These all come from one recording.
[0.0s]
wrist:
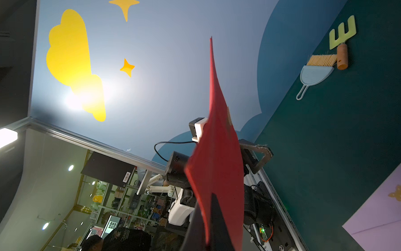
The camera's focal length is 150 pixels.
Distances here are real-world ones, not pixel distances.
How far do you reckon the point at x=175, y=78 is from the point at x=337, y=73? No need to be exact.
0.54 m
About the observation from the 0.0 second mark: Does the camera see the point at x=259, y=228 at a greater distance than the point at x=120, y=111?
no
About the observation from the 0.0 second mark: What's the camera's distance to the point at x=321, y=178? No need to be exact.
0.38 m
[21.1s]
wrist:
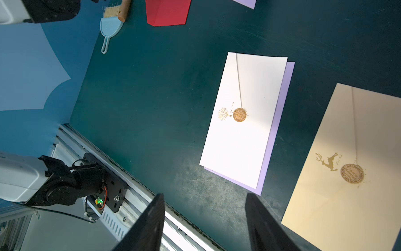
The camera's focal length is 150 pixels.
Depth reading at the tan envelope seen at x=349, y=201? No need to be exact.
0.21 m
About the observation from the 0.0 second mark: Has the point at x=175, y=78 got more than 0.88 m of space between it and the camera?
no
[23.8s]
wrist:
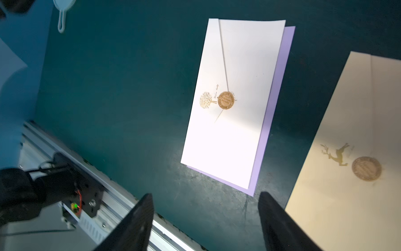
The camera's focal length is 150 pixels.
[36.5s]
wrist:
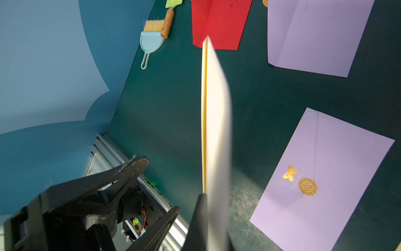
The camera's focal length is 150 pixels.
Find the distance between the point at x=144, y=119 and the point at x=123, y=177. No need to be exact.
0.34 m
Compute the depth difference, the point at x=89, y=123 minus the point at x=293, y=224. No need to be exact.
0.29 m
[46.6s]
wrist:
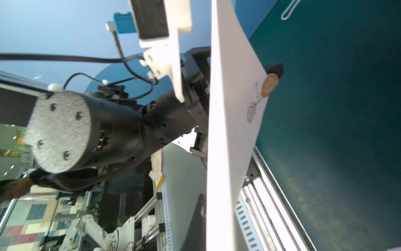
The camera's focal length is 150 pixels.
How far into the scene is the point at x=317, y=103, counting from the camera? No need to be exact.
0.32 m
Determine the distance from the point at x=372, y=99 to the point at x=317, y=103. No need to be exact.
0.08 m
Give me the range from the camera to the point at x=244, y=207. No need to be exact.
0.40 m
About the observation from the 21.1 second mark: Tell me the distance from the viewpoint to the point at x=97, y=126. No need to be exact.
0.48 m
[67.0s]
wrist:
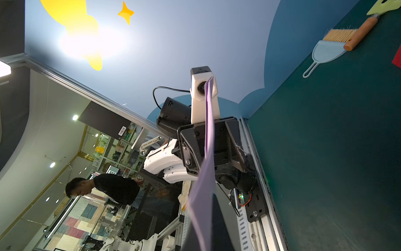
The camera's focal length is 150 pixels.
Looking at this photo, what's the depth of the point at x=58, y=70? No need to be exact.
0.65 m
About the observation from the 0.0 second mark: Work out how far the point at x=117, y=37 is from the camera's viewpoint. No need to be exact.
0.54 m
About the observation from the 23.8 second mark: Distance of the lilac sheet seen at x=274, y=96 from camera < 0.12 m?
no
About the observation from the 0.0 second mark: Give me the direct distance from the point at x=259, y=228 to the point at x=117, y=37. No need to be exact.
0.79 m
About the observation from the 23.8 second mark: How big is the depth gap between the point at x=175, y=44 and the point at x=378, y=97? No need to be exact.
0.10 m
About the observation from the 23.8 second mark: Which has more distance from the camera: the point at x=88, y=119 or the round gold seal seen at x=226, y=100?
the point at x=88, y=119
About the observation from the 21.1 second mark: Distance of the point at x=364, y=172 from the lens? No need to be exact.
0.21 m
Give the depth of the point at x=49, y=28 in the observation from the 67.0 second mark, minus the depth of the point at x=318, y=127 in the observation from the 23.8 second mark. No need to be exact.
0.38 m
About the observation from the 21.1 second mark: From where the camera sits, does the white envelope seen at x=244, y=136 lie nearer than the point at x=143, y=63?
yes
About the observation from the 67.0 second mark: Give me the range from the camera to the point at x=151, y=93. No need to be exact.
0.68 m
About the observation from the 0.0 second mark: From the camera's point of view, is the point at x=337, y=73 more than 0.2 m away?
yes
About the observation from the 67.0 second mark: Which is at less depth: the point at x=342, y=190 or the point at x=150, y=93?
the point at x=342, y=190
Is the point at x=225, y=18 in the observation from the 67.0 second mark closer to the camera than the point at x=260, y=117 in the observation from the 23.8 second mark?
no
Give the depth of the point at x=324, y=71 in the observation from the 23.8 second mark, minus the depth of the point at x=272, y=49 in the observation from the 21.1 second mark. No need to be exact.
-0.09 m
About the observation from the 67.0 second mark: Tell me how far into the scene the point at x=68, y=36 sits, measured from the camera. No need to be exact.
0.57 m
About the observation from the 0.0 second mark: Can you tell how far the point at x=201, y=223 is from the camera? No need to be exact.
0.07 m
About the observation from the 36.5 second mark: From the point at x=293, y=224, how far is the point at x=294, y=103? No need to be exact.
0.19 m
